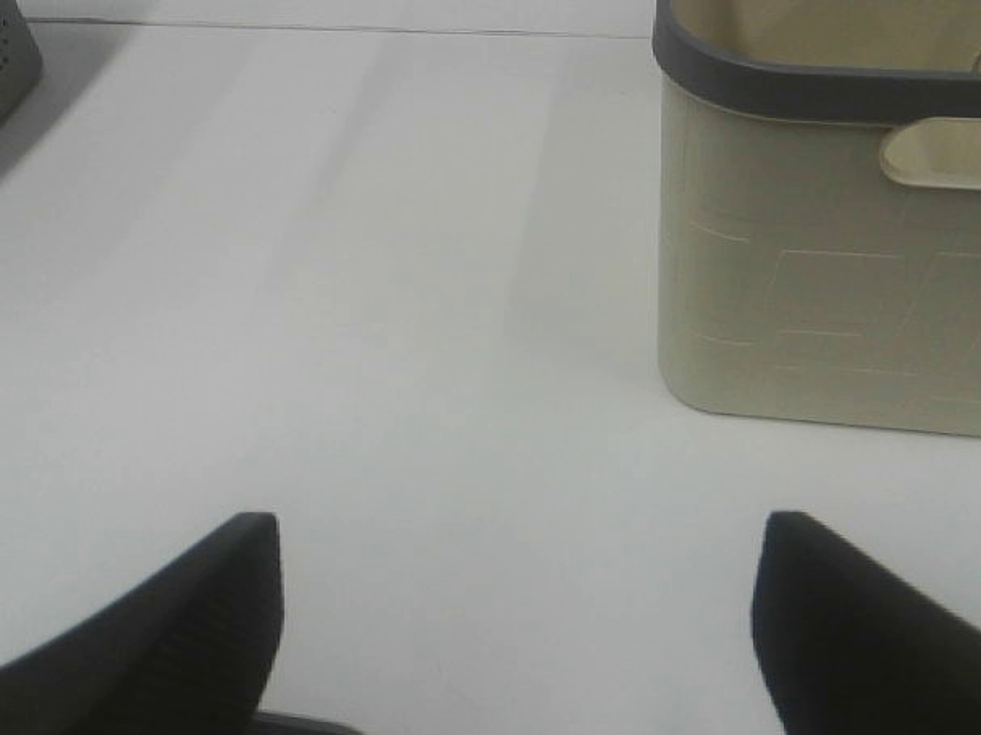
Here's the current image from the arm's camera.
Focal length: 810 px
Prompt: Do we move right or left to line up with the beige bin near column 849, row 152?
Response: right

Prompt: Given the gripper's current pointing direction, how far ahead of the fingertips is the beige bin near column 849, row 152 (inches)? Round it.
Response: 7

